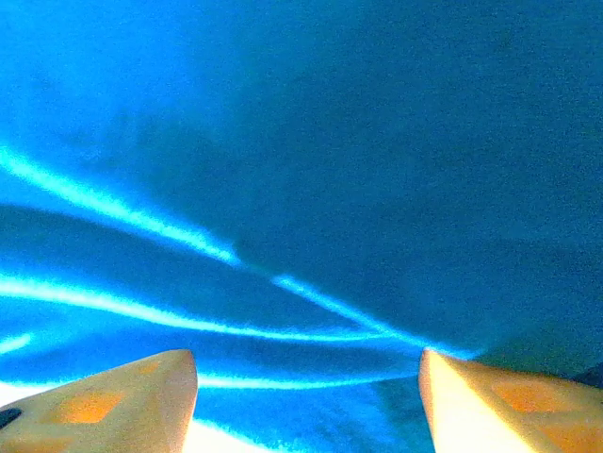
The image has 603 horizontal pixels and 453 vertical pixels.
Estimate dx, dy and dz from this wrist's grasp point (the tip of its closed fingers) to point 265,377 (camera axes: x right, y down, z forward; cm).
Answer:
(-1.3, 1.0, 1.7)

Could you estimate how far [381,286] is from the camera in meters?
0.087

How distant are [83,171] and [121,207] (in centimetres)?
1.4

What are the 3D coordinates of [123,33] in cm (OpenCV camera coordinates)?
(-4.1, -4.4, 8.3)

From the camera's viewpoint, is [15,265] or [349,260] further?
[15,265]

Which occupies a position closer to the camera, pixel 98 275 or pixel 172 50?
pixel 172 50

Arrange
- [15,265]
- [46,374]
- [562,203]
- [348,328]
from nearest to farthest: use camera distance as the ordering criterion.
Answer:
1. [562,203]
2. [348,328]
3. [15,265]
4. [46,374]

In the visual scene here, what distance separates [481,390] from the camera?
0.068 meters

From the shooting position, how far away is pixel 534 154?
0.068 m

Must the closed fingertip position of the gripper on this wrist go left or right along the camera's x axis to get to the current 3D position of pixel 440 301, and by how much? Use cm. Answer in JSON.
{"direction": "right", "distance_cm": 3.0}

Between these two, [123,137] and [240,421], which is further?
[240,421]

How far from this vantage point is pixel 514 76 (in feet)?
0.209

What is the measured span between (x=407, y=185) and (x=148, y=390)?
66 mm

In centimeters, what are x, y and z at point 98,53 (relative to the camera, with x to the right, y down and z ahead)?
(-4.9, -4.1, 8.7)

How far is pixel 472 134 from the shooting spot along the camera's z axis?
0.226ft

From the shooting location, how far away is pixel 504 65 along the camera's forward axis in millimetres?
64

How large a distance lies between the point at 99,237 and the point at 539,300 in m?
0.115

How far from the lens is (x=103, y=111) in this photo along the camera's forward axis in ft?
0.309

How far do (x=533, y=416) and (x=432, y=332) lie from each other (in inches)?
1.08

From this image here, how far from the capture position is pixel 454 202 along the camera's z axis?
0.248 feet

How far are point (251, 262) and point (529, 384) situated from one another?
0.066 metres

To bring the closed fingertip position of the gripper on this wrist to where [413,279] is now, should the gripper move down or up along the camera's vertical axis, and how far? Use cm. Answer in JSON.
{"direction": "up", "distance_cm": 2.3}

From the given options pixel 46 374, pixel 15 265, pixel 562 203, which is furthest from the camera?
pixel 46 374

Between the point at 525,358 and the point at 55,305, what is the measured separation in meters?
0.149

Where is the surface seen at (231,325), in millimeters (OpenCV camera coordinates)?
(-21, 28, 104)

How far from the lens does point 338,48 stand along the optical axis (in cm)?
7.1

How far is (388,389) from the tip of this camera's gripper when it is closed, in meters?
0.026
